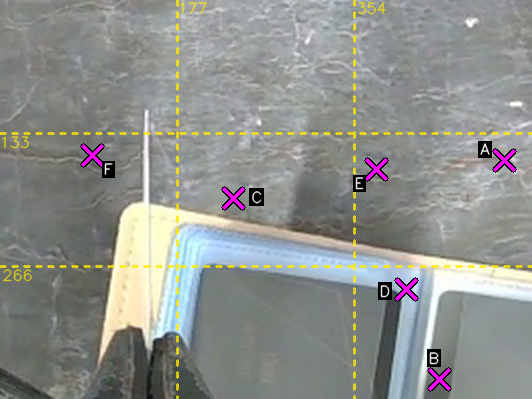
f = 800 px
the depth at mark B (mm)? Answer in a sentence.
Mark B appears at a camera distance of 215 millimetres.
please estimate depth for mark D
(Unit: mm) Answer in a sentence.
The distance from the camera to mark D comes out to 220 millimetres.
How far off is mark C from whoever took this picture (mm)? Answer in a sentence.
The distance between the lens and mark C is 240 millimetres.
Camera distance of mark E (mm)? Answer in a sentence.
The z-distance from the camera to mark E is 231 millimetres.
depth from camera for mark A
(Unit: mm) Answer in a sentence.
Seen from the camera, mark A lies at a depth of 224 millimetres.
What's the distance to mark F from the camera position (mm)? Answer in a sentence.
In this image, the depth of mark F is roughly 252 millimetres.
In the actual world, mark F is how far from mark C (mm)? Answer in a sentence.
The distance from mark F to mark C is 49 millimetres.
